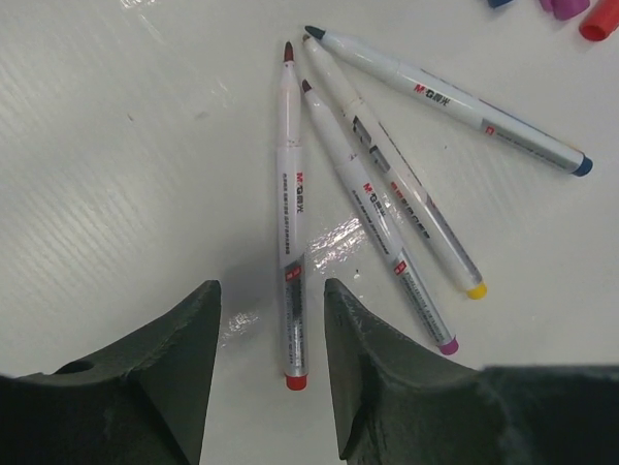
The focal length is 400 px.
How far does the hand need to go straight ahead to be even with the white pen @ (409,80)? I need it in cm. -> 5.6 cm
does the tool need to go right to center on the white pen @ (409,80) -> yes
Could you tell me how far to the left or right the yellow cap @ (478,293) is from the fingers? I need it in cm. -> 8.8 cm to the right
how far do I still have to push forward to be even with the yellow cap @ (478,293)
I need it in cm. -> 1.1 cm
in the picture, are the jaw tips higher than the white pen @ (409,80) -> no
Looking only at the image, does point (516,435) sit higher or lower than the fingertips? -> lower
